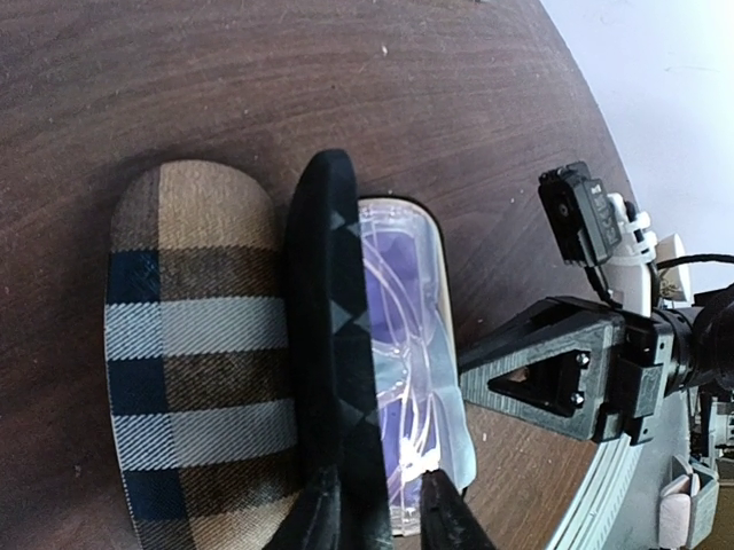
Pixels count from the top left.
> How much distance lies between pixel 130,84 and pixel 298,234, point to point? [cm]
11.2
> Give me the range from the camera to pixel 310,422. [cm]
11.2
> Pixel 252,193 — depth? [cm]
12.9
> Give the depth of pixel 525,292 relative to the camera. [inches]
11.0
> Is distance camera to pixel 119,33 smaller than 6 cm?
no
